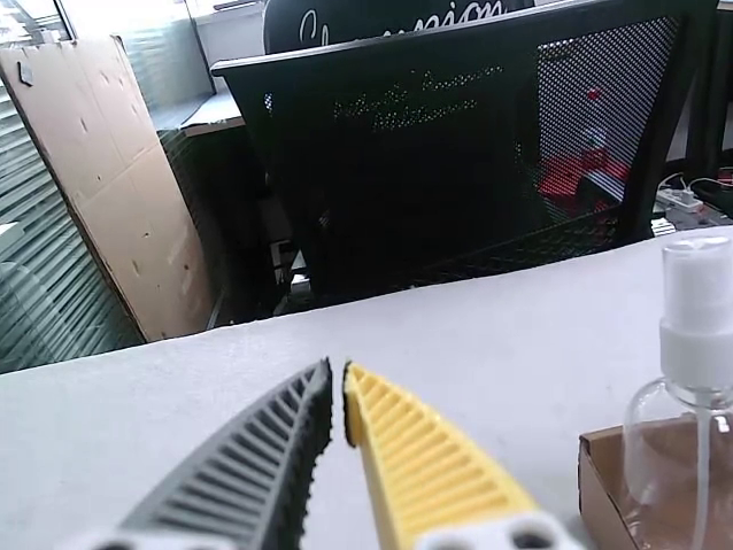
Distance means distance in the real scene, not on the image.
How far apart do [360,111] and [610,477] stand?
0.39 m

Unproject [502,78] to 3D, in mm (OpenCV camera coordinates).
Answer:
(127, -183, 484)

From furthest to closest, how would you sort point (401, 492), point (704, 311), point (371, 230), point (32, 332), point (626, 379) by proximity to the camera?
1. point (32, 332)
2. point (371, 230)
3. point (626, 379)
4. point (704, 311)
5. point (401, 492)

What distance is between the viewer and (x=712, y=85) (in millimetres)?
1517

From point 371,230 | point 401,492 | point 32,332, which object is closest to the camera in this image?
point 401,492

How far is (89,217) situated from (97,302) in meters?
0.14

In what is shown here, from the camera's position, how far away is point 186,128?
126.2cm

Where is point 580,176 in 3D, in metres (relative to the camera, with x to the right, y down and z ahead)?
(0.235, -0.109, 0.572)

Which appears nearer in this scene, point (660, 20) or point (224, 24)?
point (660, 20)

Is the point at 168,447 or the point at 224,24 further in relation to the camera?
the point at 224,24

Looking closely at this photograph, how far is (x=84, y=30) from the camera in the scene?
3.203 ft

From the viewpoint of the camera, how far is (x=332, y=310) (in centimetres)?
43.4

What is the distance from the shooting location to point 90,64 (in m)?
0.92

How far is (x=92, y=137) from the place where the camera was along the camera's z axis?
886 mm

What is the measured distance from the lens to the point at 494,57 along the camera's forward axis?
46.7 cm

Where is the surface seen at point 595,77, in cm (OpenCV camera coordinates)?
(21.6, -18.6, 49.1)

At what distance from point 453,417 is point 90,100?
880 mm

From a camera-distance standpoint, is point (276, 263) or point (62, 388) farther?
point (276, 263)

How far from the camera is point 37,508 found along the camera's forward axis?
12.09 inches

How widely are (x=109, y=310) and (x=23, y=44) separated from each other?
1.418 ft

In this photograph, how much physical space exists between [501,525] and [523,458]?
22.8cm

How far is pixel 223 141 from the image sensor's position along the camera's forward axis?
59.58 inches

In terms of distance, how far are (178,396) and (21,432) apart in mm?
114
